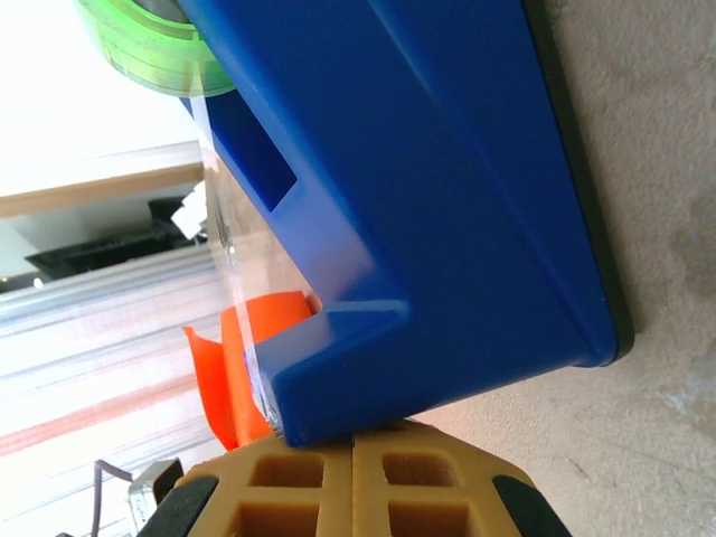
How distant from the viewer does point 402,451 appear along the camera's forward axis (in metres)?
0.072

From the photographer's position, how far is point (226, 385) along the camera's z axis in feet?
0.900

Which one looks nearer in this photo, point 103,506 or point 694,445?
point 694,445

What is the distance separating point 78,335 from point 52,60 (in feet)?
1.862

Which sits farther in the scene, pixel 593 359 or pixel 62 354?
pixel 62 354

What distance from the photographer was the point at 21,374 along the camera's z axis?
798 millimetres

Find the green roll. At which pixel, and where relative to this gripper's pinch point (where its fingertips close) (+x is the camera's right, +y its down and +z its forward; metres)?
[145,45], offset (-0.038, -0.073, -0.016)

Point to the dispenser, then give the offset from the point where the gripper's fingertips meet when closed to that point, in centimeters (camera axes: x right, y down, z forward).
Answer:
[426, 201], offset (1.1, -4.4, -2.2)

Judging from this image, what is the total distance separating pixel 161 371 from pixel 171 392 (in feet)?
0.146

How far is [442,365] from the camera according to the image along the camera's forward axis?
0.073 m

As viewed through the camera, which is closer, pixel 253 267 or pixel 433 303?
pixel 433 303

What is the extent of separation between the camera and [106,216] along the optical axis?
11.427ft

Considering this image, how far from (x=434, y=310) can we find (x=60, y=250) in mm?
4522

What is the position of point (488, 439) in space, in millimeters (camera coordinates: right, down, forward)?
(43, 57, 143)

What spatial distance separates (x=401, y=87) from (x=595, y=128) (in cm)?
3.8

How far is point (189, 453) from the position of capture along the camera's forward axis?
0.844 m

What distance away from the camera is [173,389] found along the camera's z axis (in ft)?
2.843

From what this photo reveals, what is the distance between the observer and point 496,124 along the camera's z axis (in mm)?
75

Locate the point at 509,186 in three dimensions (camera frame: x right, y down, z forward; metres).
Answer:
(0.026, -0.014, 0.075)
